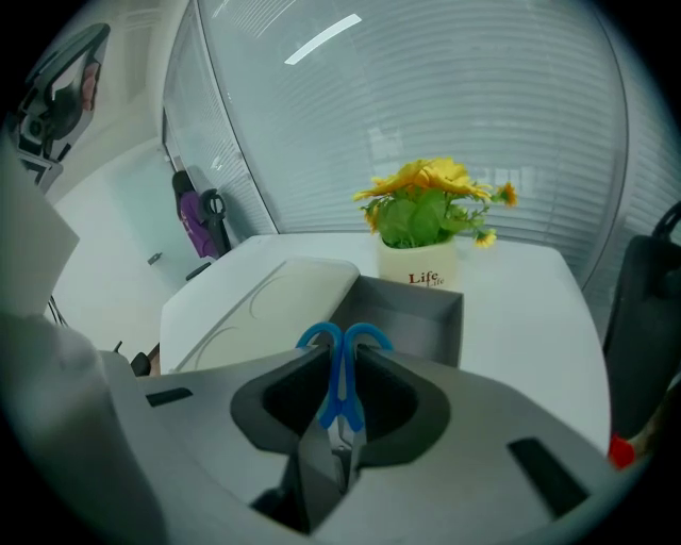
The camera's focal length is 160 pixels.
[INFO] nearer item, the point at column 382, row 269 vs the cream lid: The cream lid.
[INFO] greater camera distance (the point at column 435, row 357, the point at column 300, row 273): The point at column 300, row 273.
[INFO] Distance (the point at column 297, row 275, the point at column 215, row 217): 81.0 cm.
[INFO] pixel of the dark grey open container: column 425, row 315
